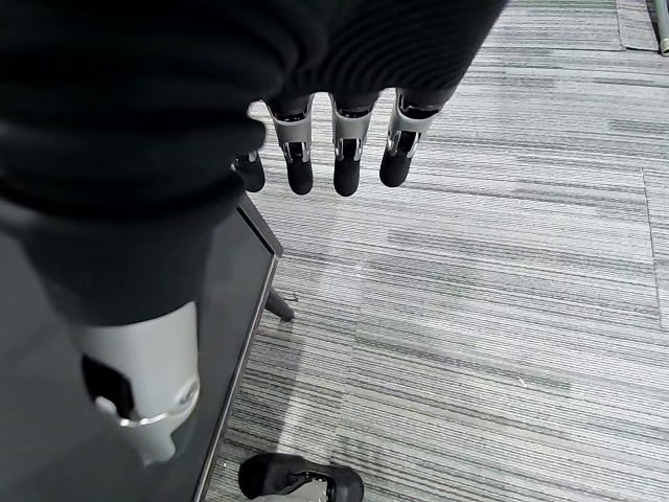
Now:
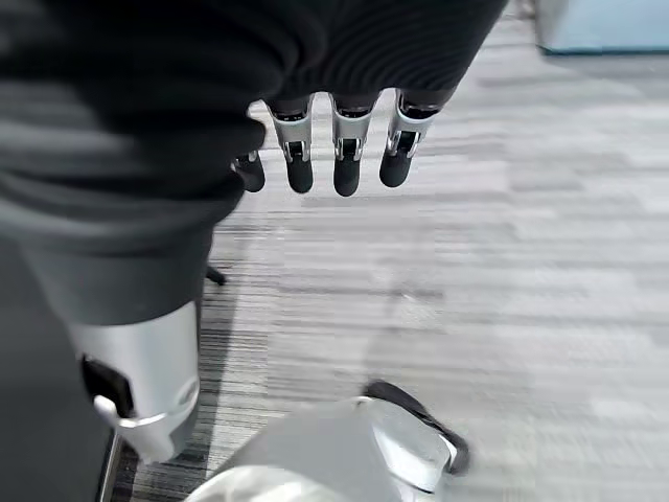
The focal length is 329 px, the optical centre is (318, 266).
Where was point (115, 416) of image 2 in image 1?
on the gripper
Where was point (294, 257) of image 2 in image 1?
[370, 286]
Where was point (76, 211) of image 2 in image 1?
on the gripper
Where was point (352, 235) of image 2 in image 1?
[445, 268]
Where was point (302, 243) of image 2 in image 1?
[381, 269]
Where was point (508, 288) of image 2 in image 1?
[651, 360]
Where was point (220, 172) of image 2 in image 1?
on the gripper
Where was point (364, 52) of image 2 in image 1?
on the gripper
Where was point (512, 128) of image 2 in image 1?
[653, 157]
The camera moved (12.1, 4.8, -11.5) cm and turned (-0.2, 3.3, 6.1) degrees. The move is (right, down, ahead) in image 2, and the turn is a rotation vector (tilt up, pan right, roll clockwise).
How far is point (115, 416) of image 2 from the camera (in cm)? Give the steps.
Match in image 1: it moves with the camera, so can't triangulate
Depth by eye ≈ 7.8 cm
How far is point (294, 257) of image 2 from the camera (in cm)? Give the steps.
Match in image 1: (370, 286)
Lens distortion: small
Without the rotation = (370, 286) rotated by (0.2, -3.3, -6.1) degrees = (353, 280)
Parallax in x = 353 − 294 = 59 px
Pixels from centre = 353 − 318 = 35 px
Depth = (focal length × move right − pixels from centre × move ahead) / parallax = (329 × 12.1 − 35 × (-11.5)) / 59 = (3980.9 − (-402.5)) / 59 = 4383.4 / 59 = 74.3 cm
